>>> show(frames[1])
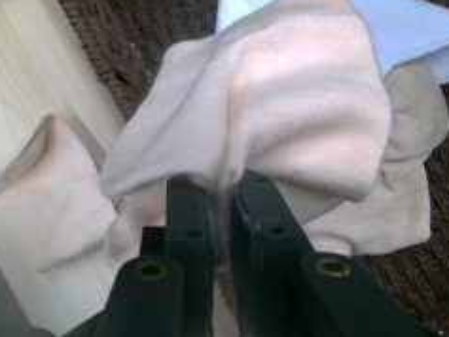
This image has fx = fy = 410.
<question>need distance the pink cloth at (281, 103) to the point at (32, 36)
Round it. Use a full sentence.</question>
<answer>The straight-line distance between the pink cloth at (281, 103) and the point at (32, 36) is 28 cm.</answer>
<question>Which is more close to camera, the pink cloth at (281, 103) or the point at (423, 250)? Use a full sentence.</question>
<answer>Between the pink cloth at (281, 103) and the point at (423, 250), the one that comes first in depth is the pink cloth at (281, 103).</answer>
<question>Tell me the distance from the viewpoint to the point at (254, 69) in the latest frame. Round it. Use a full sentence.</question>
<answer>The depth at the point at (254, 69) in the latest frame is 12 cm.</answer>
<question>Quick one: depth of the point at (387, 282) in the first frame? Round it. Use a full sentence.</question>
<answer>Seen from the camera, the point at (387, 282) in the first frame lies at a depth of 31 cm.</answer>
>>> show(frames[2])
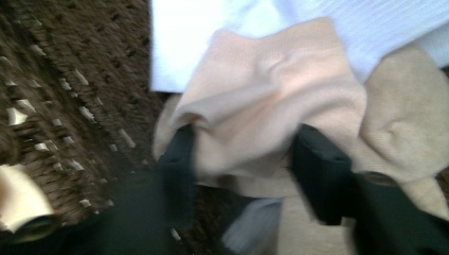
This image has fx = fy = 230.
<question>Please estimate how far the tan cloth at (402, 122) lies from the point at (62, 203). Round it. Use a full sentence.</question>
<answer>Going straight from the tan cloth at (402, 122) to the point at (62, 203) covers 16 cm.</answer>
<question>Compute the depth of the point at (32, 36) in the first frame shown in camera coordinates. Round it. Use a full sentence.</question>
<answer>The point at (32, 36) in the first frame shown has a depth from the camera of 32 cm.</answer>
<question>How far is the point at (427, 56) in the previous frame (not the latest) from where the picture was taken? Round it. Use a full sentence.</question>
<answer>In camera coordinates, the point at (427, 56) in the previous frame (not the latest) has a depth of 29 cm.</answer>
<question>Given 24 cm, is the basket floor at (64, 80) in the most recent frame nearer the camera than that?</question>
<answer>Yes.</answer>
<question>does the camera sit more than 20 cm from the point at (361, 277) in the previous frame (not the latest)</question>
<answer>No.</answer>
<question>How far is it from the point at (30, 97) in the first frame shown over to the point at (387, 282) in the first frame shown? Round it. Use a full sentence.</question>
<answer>A straight line from the point at (30, 97) in the first frame shown to the point at (387, 282) in the first frame shown would be 31 cm long.</answer>
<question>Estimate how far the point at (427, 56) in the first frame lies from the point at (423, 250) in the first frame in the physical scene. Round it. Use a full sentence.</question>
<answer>The point at (427, 56) in the first frame lies at a distance from the point at (423, 250) in the first frame of about 13 cm.</answer>
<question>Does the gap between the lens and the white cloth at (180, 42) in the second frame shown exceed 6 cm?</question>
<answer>Yes.</answer>
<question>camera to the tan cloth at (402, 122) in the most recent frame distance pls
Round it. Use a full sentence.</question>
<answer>The range from the camera to the tan cloth at (402, 122) in the most recent frame is 11 cm.</answer>
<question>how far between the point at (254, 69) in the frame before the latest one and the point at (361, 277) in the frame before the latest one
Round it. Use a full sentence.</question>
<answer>The real-world distance between the point at (254, 69) in the frame before the latest one and the point at (361, 277) in the frame before the latest one is approximately 7 cm.</answer>
